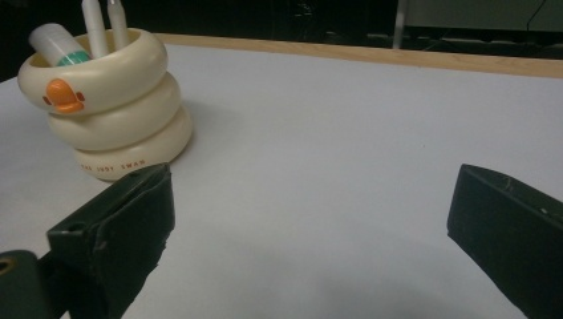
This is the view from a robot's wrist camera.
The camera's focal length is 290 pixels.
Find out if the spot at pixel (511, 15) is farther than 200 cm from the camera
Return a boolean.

false

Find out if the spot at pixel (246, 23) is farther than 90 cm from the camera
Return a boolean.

true

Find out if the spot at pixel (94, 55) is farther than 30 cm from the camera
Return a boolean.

false

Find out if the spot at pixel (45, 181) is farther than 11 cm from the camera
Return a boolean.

true

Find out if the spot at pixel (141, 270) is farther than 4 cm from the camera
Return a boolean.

true

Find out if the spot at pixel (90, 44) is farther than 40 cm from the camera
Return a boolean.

false

